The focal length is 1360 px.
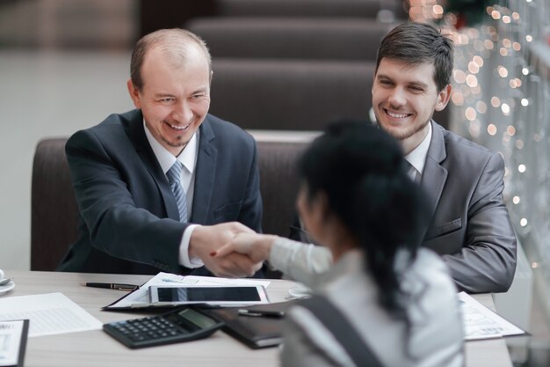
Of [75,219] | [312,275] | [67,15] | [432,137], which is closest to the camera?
[312,275]

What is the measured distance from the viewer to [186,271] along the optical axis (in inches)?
135

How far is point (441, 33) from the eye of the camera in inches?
152

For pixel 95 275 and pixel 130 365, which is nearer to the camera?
pixel 130 365

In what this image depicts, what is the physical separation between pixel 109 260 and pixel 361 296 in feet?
6.70

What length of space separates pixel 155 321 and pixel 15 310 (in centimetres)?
38

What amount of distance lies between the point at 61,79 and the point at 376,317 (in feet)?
37.0

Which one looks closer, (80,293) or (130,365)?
(130,365)

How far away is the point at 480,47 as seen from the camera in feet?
31.5

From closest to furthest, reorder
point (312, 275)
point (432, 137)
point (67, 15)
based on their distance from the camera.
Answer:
point (312, 275) → point (432, 137) → point (67, 15)

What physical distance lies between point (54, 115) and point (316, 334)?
9.10 meters

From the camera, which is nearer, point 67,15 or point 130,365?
point 130,365

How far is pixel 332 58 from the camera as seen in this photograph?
9089 mm

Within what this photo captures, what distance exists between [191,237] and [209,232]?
0.09 metres

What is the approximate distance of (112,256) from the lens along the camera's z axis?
3.88 meters

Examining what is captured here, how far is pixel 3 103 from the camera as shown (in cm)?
1140

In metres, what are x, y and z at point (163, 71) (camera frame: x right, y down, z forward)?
(-0.30, -0.30, 3.70)

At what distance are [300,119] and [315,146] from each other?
5.31m

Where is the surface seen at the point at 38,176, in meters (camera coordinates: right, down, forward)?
(-0.80, -0.02, 4.59)

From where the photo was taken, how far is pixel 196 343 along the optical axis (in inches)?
113

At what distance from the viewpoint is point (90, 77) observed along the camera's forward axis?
13.1m

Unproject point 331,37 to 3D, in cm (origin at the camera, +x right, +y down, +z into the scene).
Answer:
(37, -96, 896)

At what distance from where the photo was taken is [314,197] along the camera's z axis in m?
2.00
